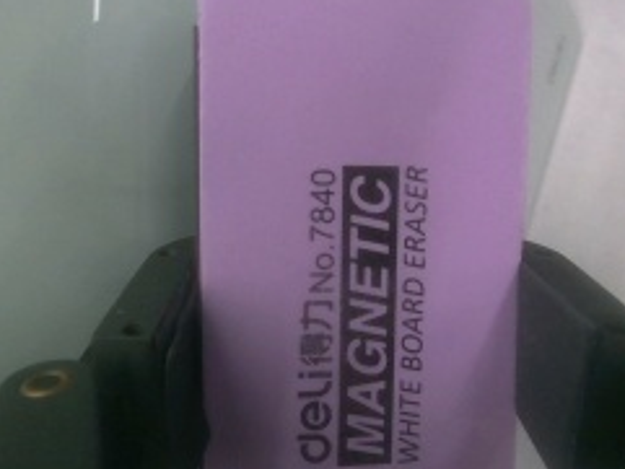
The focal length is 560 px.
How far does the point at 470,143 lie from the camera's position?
86 mm

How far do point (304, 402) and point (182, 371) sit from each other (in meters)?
0.02

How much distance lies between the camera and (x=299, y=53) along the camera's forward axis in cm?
8.3

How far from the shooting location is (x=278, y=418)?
0.277 ft

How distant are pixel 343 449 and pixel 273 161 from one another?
0.04m

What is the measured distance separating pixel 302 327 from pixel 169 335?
0.067 ft

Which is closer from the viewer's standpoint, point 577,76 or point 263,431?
point 263,431

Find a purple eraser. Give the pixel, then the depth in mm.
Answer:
(364, 255), 85 mm

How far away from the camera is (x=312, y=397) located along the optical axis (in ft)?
0.28

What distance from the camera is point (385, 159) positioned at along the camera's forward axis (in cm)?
8.5

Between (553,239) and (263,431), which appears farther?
(553,239)

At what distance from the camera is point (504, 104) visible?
87 millimetres

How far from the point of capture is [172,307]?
77 mm

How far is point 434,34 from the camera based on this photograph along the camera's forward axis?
0.08m

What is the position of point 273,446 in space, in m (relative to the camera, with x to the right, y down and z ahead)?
(-0.006, 0.032, 0.084)

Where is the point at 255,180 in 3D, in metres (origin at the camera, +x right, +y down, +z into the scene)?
(-0.008, -0.008, 0.083)

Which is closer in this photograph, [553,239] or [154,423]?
[154,423]
